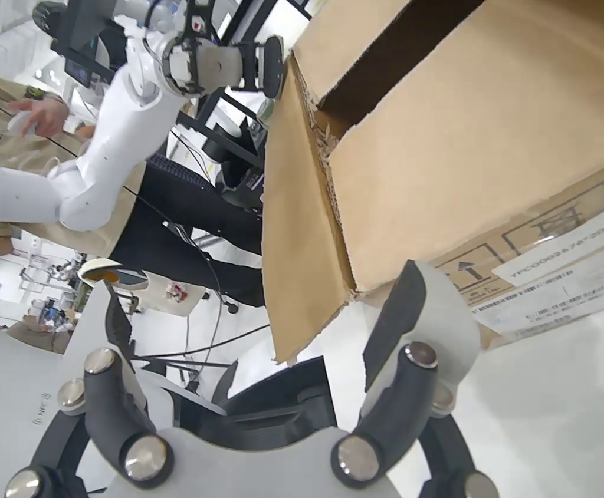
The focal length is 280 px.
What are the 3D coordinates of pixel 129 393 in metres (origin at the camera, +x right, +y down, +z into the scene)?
(-0.045, 0.038, 0.069)

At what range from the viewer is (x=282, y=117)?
29.3cm

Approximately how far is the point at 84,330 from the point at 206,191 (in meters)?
0.99

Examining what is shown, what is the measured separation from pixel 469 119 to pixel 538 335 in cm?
16.8

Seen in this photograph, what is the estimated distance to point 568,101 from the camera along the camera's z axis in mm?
103

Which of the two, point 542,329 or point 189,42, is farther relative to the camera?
point 189,42

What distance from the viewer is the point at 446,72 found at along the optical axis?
0.15 meters

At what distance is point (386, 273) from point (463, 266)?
0.03 meters

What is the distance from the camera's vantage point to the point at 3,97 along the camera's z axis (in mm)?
622

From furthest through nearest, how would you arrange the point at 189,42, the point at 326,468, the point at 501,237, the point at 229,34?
the point at 229,34 > the point at 189,42 > the point at 501,237 > the point at 326,468

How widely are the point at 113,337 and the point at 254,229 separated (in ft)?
3.41

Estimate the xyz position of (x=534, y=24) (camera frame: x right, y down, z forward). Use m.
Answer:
(0.099, -0.095, 0.120)

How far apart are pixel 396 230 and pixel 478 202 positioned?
0.122ft

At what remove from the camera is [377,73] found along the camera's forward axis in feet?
1.06

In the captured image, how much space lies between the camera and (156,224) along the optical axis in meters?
0.86

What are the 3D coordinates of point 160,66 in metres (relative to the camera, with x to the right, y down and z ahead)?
(-0.178, -0.230, 0.332)

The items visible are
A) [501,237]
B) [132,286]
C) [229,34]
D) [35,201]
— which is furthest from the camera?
[132,286]

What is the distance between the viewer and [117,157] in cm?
44.2

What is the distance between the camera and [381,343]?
0.09m

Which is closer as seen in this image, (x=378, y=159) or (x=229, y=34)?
(x=378, y=159)

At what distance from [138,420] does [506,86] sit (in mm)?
175

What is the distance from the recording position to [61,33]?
1.619ft

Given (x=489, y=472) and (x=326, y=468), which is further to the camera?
(x=489, y=472)
